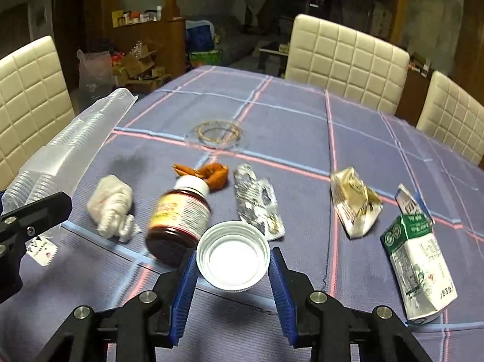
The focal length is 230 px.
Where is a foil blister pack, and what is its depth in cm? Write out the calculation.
Position in the image: (259, 202)
Edges: (237, 208), (276, 197)
Apparent span = sqrt((276 - 237)^2 + (208 - 197)^2) = 41 px
Real span ≈ 3.7 cm
Depth = focal length * real span / apparent span = 230 * 3.7 / 41 = 20.8 cm
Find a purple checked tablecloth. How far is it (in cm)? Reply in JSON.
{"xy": [307, 133], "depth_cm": 32.6}
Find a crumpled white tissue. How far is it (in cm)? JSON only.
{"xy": [113, 205], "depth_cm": 16.8}
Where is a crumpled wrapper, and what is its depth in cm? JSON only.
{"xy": [354, 202], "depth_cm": 20.3}
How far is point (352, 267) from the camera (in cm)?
17.9
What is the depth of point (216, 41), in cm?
246.6
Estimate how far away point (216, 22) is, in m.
3.385
